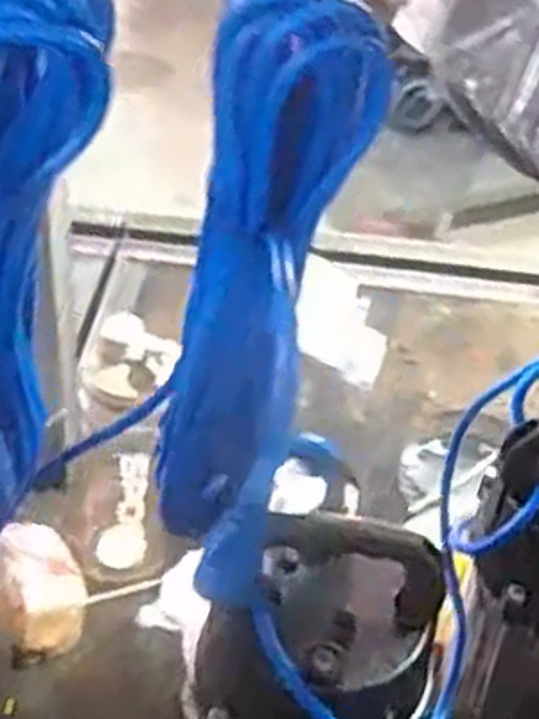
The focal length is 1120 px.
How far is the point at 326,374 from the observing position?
1192 mm

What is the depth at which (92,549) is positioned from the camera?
39.79 inches

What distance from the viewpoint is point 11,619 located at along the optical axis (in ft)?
2.945

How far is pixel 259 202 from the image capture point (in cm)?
46.9

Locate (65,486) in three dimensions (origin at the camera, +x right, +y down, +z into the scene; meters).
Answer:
(-0.189, 0.117, 1.059)

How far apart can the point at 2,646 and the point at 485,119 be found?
65.4 centimetres

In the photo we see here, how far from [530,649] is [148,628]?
1.078ft

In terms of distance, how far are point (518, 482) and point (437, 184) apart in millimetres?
2176

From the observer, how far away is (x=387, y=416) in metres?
1.175

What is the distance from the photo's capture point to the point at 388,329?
128.9 centimetres

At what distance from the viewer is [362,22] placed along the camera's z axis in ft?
1.375

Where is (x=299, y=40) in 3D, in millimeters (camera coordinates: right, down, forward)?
(11, -121, 422)

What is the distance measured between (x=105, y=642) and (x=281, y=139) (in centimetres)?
61.5

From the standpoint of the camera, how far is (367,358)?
119.8 centimetres

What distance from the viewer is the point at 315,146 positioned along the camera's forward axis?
45.6 centimetres

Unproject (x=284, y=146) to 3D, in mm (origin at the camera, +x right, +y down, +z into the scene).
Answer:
(6, -87, 456)
